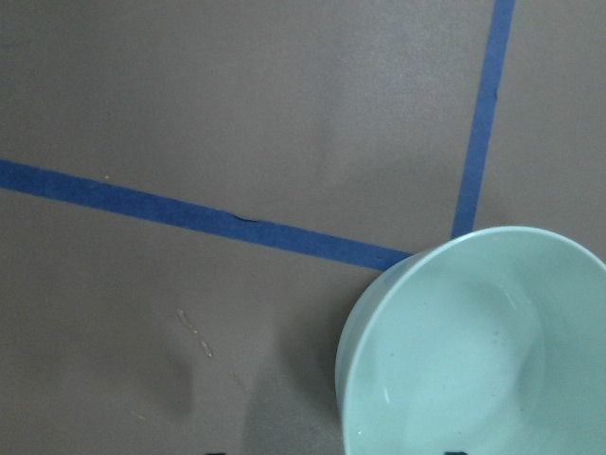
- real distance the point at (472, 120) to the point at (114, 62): 15cm
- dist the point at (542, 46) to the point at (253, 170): 15cm
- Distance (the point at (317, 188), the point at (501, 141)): 9cm
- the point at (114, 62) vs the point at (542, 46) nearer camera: the point at (114, 62)
